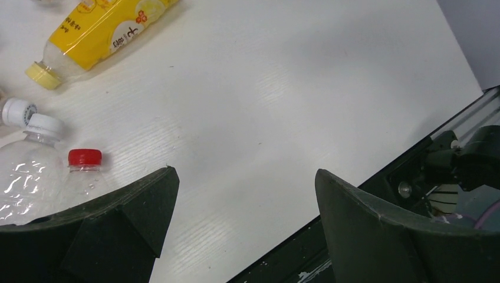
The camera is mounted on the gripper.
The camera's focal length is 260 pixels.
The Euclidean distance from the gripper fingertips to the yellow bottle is 26.8 cm.
